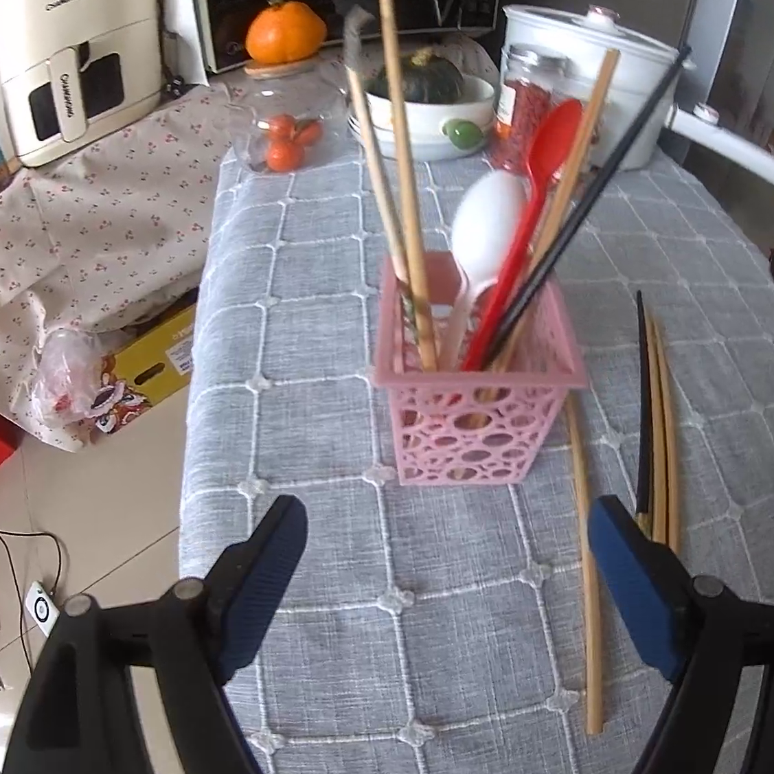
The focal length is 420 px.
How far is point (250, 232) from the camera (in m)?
0.328
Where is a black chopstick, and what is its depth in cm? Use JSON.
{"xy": [538, 276], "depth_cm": 17.1}
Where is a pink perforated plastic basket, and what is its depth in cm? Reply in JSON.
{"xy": [477, 428], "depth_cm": 17.6}
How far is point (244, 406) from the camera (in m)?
0.241
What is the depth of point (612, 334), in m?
0.295
